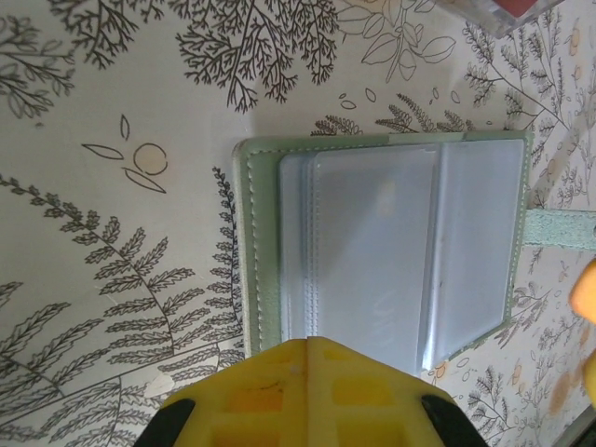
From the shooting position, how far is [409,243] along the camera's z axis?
127mm

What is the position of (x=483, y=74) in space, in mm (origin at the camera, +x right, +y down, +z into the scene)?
(77, -64, 152)

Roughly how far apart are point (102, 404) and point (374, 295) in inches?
3.25

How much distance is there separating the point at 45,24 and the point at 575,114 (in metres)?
0.260

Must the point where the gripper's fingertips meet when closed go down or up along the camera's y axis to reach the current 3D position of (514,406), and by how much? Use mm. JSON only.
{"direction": "down", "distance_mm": 90}

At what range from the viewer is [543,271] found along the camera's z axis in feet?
0.756

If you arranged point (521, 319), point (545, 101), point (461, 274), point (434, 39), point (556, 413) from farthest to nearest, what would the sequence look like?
point (556, 413)
point (521, 319)
point (545, 101)
point (461, 274)
point (434, 39)

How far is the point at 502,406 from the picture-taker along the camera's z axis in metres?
0.233

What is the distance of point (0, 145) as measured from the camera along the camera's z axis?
0.067 m

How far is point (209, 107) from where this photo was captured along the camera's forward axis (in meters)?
0.088

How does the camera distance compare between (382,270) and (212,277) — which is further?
(382,270)

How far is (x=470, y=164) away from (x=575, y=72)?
4.85 inches

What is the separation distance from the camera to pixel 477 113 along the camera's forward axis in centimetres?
15.5

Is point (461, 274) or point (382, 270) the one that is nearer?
point (382, 270)

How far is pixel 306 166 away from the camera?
9.5cm

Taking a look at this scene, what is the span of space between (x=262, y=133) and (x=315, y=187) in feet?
0.067

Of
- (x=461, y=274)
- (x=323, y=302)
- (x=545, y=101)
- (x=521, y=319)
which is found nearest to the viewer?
(x=323, y=302)

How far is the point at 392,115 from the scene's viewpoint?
0.125m

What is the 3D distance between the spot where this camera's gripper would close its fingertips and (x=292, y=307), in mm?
15

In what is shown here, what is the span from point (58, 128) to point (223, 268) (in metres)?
0.049

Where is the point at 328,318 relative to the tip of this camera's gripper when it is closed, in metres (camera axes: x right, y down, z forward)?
(0.006, -0.006, 0.017)

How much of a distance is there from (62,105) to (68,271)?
0.112 ft

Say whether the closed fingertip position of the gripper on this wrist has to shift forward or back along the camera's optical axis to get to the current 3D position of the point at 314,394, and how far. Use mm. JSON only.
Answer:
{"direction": "back", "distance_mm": 29}

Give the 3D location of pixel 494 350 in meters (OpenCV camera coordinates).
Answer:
(0.113, 0.074, 0.209)

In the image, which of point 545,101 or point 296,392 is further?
point 545,101

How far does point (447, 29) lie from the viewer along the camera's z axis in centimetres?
13.3

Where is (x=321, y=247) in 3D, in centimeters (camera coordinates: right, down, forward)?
(0.6, 0.7, 10.3)
